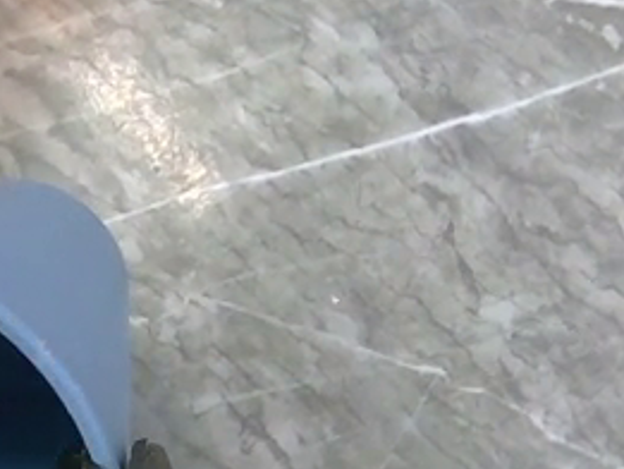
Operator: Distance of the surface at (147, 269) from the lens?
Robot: 33.5 cm
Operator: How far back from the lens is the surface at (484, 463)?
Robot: 33.6 cm
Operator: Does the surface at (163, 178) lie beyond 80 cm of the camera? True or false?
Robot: false
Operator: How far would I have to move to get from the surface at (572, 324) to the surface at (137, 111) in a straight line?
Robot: 17.2 cm
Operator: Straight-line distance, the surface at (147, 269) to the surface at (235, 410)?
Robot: 6.0 cm
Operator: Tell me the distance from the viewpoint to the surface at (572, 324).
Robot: 34.7 cm
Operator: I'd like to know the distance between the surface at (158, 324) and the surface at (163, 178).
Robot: 5.3 cm
